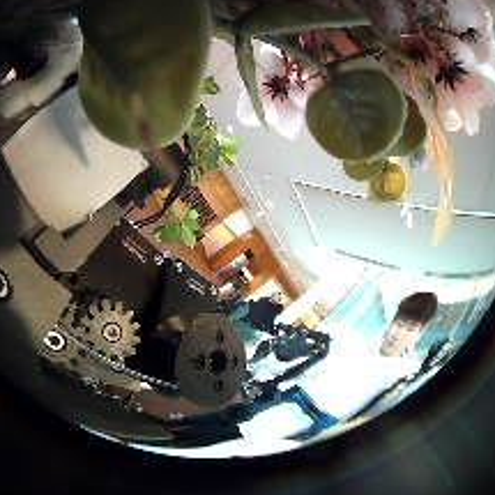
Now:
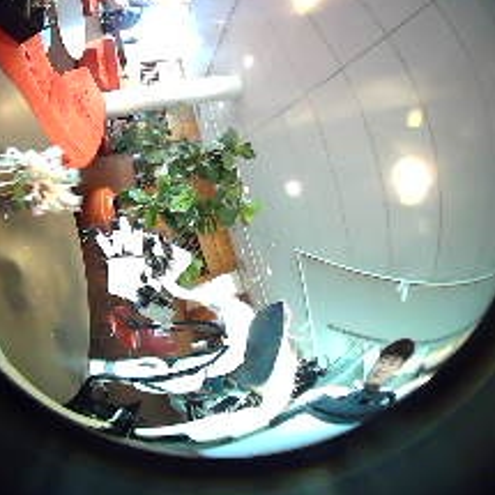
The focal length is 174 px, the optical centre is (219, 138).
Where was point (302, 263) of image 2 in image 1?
[299, 192]
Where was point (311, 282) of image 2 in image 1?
[312, 210]
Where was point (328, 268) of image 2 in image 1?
[324, 193]
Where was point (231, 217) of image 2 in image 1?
[213, 160]
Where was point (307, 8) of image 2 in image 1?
out of view
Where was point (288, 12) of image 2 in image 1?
out of view
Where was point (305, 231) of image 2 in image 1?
[294, 159]
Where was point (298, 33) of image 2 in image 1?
out of view
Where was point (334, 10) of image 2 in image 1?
out of view
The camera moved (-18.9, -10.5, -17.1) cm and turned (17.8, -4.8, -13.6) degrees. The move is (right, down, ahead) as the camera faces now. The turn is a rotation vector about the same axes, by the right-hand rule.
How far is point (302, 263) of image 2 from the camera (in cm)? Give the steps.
In image 1: (299, 192)
Lens distortion: too large to triangulate
Depth by eye ≈ 248.2 cm
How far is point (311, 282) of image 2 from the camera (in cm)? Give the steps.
In image 1: (312, 210)
Lens distortion: too large to triangulate
Depth by eye ≈ 223.3 cm
